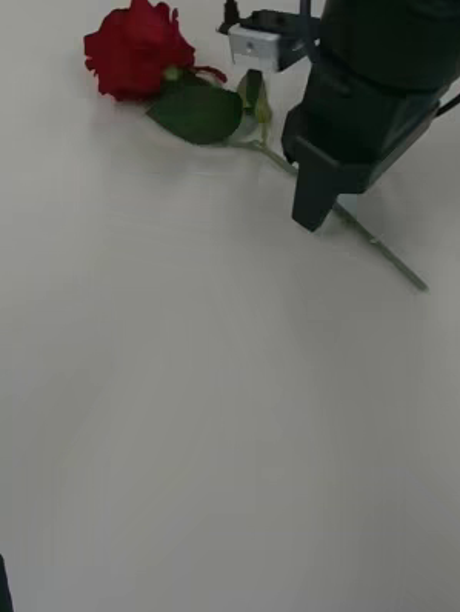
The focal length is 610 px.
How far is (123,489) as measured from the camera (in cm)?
34.1

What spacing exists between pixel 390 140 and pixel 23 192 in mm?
251

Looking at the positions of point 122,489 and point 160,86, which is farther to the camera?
point 160,86

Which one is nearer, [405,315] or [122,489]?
[122,489]

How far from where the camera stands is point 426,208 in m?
0.454

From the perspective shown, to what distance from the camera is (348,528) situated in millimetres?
340

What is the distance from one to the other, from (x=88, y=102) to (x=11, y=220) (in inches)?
4.79

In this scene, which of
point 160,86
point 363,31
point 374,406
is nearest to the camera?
point 363,31

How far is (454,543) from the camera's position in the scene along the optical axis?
34.1 cm

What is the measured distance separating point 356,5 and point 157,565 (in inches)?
11.96

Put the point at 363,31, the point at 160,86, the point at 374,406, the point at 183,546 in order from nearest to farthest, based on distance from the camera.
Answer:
the point at 363,31 → the point at 183,546 → the point at 374,406 → the point at 160,86

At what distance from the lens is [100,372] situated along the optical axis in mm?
370

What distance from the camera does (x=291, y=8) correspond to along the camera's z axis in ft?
1.812

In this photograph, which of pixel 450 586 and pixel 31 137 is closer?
pixel 450 586

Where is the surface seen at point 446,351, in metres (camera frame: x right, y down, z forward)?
(0.146, 0.030, 0.398)

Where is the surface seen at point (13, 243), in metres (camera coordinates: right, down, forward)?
(-0.142, -0.042, 0.406)

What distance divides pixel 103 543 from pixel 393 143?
272mm

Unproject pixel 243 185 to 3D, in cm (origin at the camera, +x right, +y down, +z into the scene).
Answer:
(1.1, -9.1, 44.7)

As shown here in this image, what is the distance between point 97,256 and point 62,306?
43 millimetres

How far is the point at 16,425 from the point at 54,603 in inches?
3.76

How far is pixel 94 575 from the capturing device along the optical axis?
0.321 meters

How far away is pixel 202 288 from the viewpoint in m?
0.403

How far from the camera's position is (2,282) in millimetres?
392
